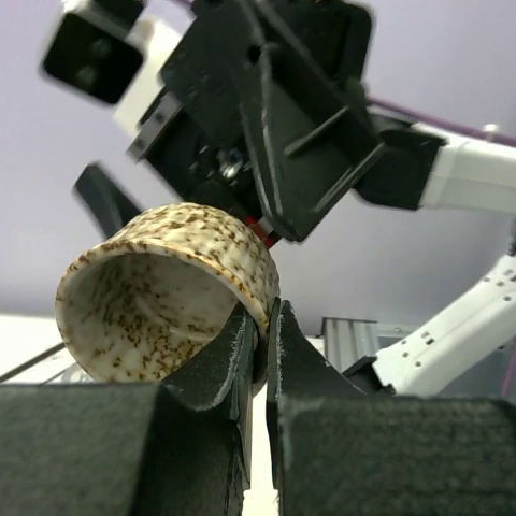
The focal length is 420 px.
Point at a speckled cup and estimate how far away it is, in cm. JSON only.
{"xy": [149, 295], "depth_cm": 16.8}
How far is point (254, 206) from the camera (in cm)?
21.0
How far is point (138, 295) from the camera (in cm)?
16.7
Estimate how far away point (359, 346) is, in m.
0.72
